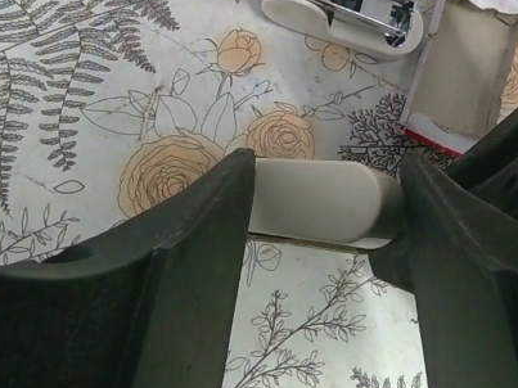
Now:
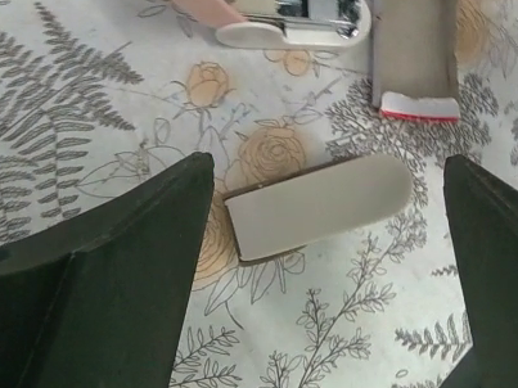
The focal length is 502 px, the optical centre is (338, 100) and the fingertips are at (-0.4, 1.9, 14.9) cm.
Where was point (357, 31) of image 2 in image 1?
[405, 43]
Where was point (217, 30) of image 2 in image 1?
out of view
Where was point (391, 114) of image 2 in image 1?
[416, 138]
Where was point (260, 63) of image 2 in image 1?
[298, 47]
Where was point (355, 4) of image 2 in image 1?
[410, 15]
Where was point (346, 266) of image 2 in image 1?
[322, 280]
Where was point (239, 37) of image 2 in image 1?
[284, 13]
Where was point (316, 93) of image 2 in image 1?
[345, 93]
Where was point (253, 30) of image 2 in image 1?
[299, 7]
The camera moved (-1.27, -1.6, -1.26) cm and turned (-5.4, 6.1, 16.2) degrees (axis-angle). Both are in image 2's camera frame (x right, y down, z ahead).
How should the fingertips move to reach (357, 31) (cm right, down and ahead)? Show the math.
Match in image 1: (405, 43)
Lens distortion: small
Without the rotation = (405, 43) rotated by (5.4, -6.1, -16.2) degrees = (327, -14)
Disparity in y = -14 - 31 = -45 px
Pixels from centre = -14 - 100 = -114 px
Depth = (focal length × move down - pixels from centre × move ahead) / disparity = (502 × (-1.6) - (-114) × (-1.26)) / (-45) = (-803.2 - 143.64) / (-45) = -946.84 / (-45) = 21.0 cm
Right of the camera = (x - centre x) × depth / focal length = (357 - 338) × 21.0 / 502 = 0.8 cm
Down from the camera = (y - centre y) × depth / focal length = (31 - 100) × 21.0 / 502 = -2.9 cm
Offset = (right, down, depth) - fingertips = (0.8, -2.9, 21.0) - (-0.4, 1.9, 14.9) = (1.2, -4.8, 6.1) cm
Would the fingertips close on that exact spot? no
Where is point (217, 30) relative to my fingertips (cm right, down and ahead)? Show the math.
Match in image 1: out of view, so can't triangulate
Depth by eye ≈ 19.1 cm
Right of the camera = (x - centre x) × depth / focal length = (217 - 338) × 19.1 / 502 = -4.6 cm
Down from the camera = (y - centre y) × depth / focal length = (30 - 100) × 19.1 / 502 = -2.7 cm
Offset = (right, down, depth) - fingertips = (-4.6, -2.7, 19.1) - (-0.4, 1.9, 14.9) = (-4.2, -4.6, 4.2) cm
Would the fingertips close on that exact spot? no
